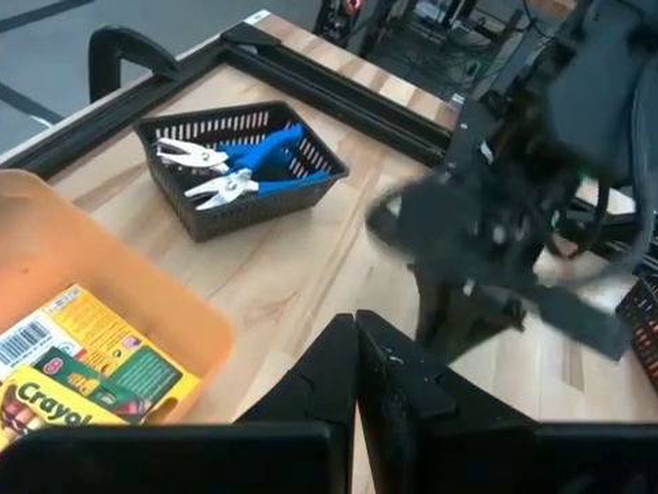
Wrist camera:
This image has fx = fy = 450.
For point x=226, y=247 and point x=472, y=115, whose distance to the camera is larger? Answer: Point x=472, y=115.
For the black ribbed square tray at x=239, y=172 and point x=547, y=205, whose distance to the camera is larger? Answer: The black ribbed square tray at x=239, y=172.
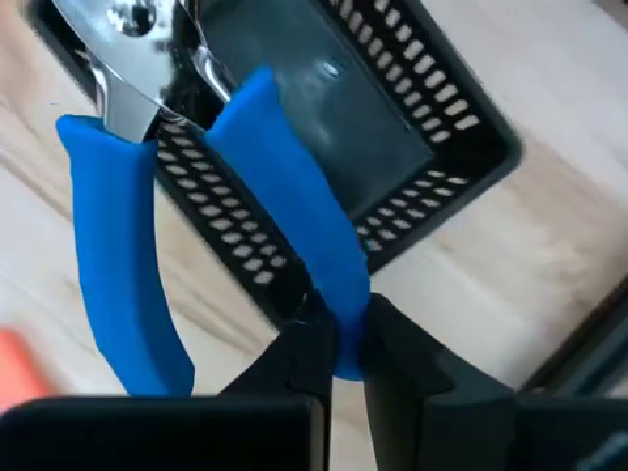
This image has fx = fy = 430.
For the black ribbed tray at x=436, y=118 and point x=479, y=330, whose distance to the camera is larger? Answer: Point x=479, y=330.
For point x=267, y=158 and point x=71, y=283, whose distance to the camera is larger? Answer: Point x=71, y=283.
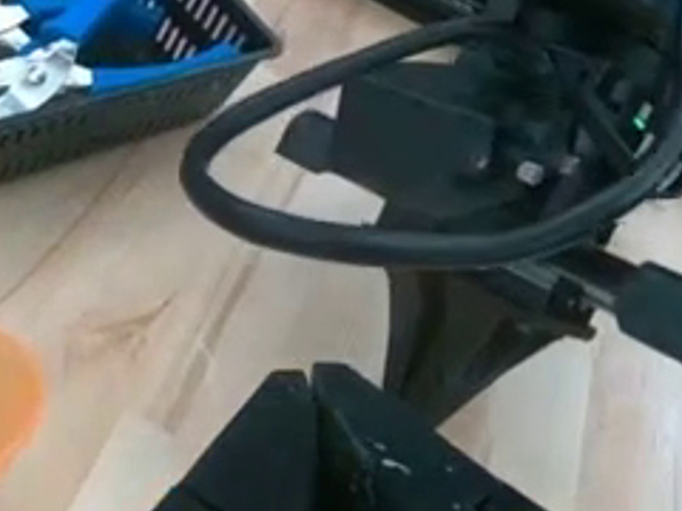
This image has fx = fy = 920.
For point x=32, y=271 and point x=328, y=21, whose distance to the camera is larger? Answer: Point x=328, y=21.
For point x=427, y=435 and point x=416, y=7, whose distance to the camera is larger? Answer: Point x=416, y=7.
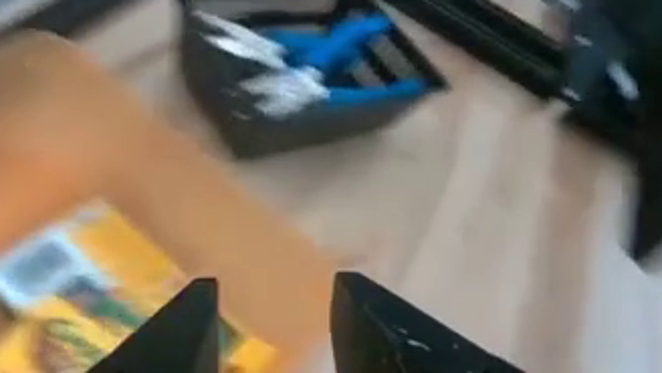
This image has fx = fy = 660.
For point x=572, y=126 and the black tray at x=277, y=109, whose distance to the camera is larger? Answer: Point x=572, y=126.
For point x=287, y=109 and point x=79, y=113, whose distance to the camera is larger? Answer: Point x=287, y=109.
